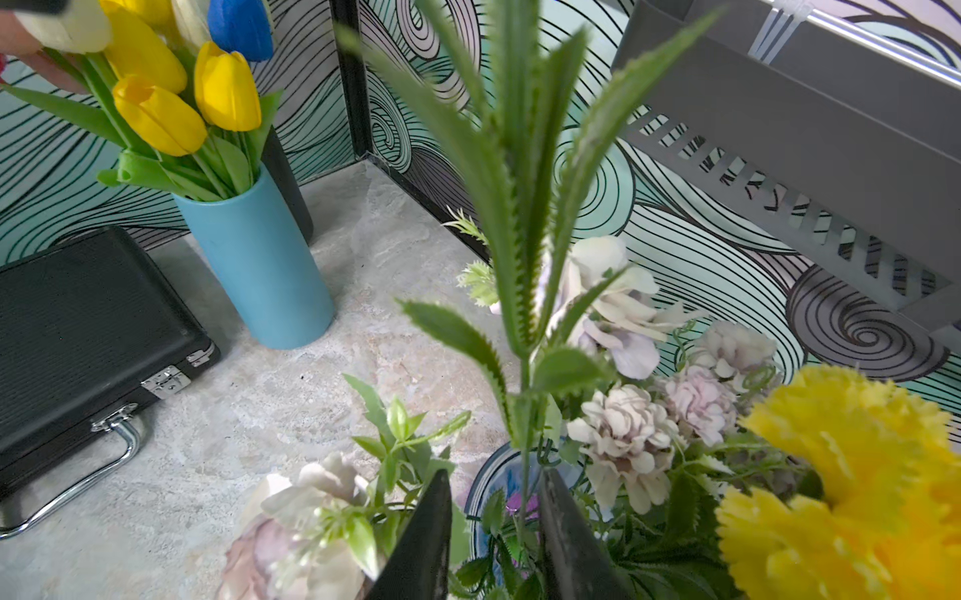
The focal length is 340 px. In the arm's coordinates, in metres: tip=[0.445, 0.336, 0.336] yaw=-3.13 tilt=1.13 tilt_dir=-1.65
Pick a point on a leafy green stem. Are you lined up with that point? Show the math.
Leafy green stem: at (519, 261)
Spot straight below the gripper: (425, 552)
Error right in the image ≈ -0.008 m (measured in the arm's xy plane; from this camera angle, the point appears right of the landing spot)
Error up in the image ≈ 0.027 m
Image right, in the arm's axes = (cos(yaw), sin(yaw)) = (cos(-3.13), sin(-3.13)) = (-1.000, -0.012)
Image up, in the arm's axes = (-sin(yaw), cos(yaw)) = (0.012, -1.000)
Move = error right * image right + error up * image up = -0.008 * (-1.000, -0.012) + 0.027 * (0.012, -1.000) = (0.008, -0.027) m
Goal = tip + move = (0.445, 0.336) + (0.008, -0.027) = (0.453, 0.309) m
Length of the move = sqrt(0.008^2 + (-0.027)^2) = 0.028 m
Lined up (within 0.02 m)? 0.028 >= 0.02, so no
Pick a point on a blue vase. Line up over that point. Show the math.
Blue vase: at (254, 261)
Spot straight below the gripper: (425, 552)
Error right in the image ≈ -0.200 m
Error up in the image ≈ 0.203 m
Image right, in the arm's axes = (cos(yaw), sin(yaw)) = (cos(-3.13), sin(-3.13)) = (-1.000, -0.012)
Image up, in the arm's axes = (-sin(yaw), cos(yaw)) = (0.012, -1.000)
Move = error right * image right + error up * image up = -0.200 * (-1.000, -0.012) + 0.203 * (0.012, -1.000) = (0.202, -0.201) m
Goal = tip + move = (0.445, 0.336) + (0.202, -0.201) = (0.647, 0.135) m
Length of the move = sqrt(0.202^2 + (-0.201)^2) = 0.285 m
Lined up already (within 0.02 m)? 0.285 >= 0.02, so no
